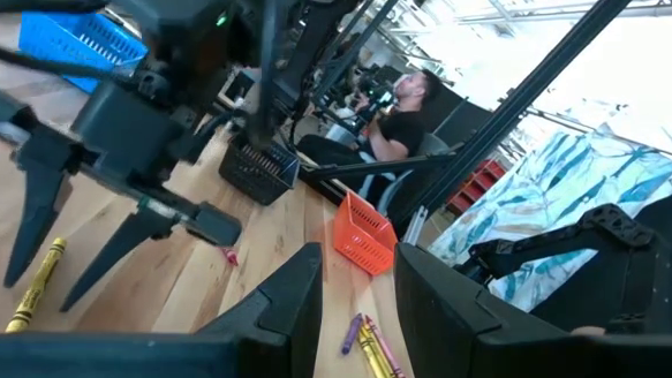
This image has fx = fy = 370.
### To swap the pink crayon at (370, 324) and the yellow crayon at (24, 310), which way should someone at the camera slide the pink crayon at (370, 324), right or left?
Left.

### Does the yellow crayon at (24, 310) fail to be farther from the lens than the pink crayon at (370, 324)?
Yes.

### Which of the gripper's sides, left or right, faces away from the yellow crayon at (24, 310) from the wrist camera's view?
Right.

